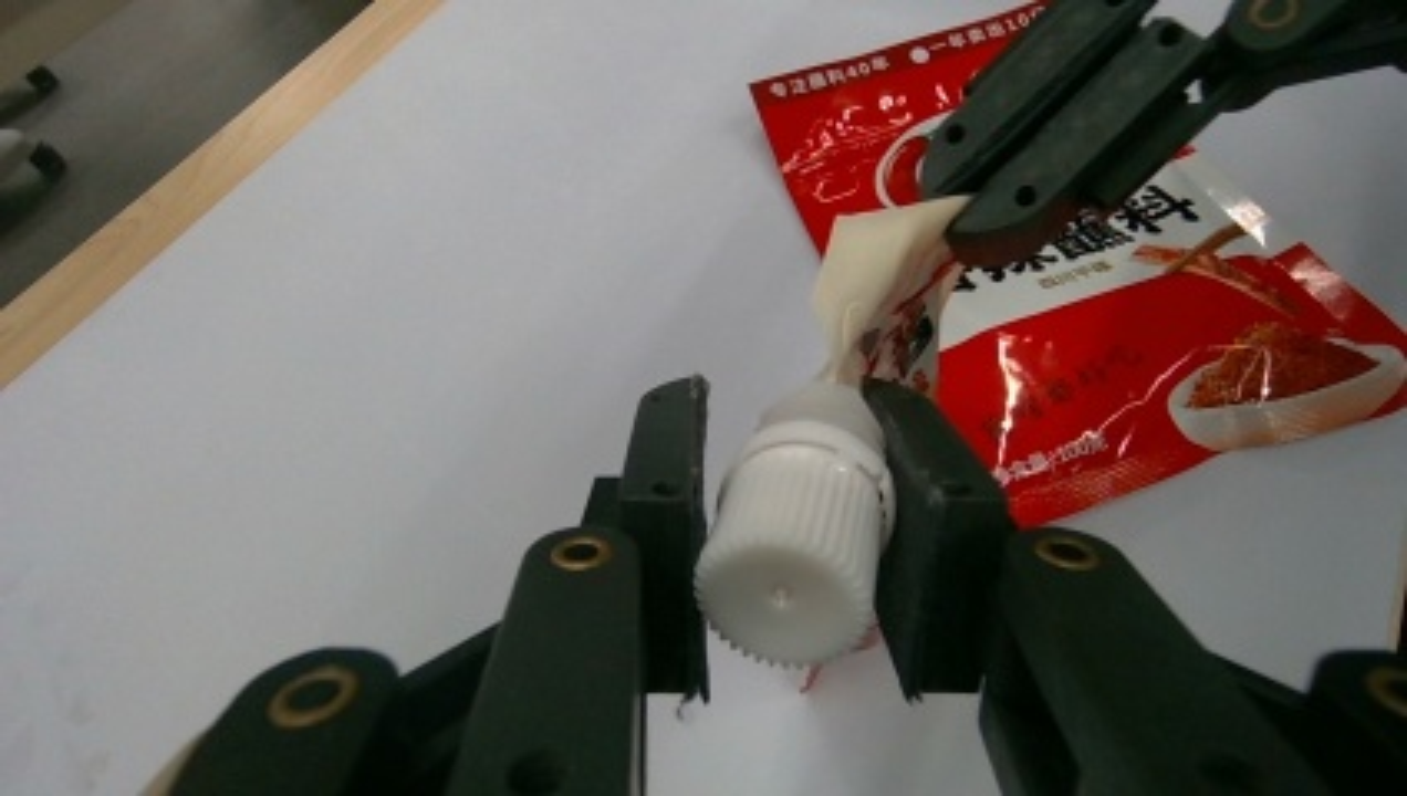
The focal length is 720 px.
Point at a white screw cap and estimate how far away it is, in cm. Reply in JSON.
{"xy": [788, 562], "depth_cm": 7.5}
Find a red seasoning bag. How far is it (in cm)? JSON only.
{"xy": [1169, 343], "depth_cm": 23.0}
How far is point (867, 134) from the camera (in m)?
0.313
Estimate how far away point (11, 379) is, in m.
0.344
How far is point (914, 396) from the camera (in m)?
0.106
